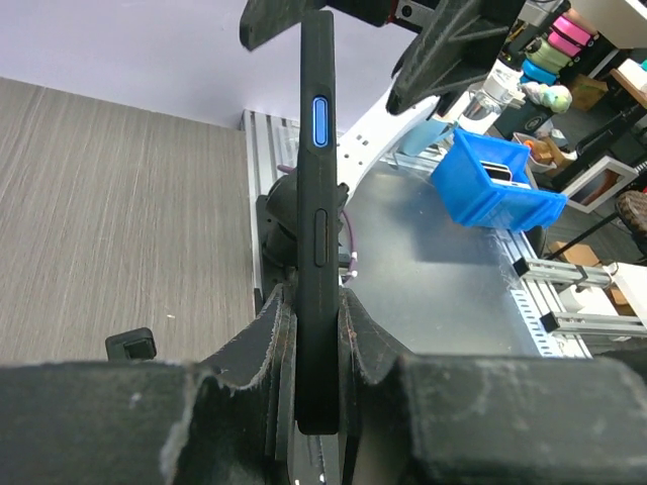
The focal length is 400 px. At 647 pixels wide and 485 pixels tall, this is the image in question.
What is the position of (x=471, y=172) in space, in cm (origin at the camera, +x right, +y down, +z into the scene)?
(26.3, -12.9, 70.7)

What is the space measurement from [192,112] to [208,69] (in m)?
0.086

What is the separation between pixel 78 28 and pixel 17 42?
0.086 m

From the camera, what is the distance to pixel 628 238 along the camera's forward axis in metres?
3.000

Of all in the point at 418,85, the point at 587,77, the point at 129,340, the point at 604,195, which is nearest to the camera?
the point at 418,85

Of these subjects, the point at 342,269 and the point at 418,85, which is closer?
the point at 418,85

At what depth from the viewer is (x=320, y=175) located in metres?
0.121

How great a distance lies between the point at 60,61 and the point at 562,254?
2332mm

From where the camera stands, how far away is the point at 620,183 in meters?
2.821

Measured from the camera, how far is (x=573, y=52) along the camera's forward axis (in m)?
4.089

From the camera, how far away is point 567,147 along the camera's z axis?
3.241 meters

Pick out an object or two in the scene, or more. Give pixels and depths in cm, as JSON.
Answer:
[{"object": "phone", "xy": [315, 216], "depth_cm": 11.7}]

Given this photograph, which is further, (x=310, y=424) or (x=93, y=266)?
(x=93, y=266)

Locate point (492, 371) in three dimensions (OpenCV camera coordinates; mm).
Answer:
(14, 11, 34)

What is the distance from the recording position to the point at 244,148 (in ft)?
2.139

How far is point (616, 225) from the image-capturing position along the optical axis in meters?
3.069

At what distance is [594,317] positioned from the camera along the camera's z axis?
0.718 meters

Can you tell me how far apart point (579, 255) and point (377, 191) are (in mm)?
2113
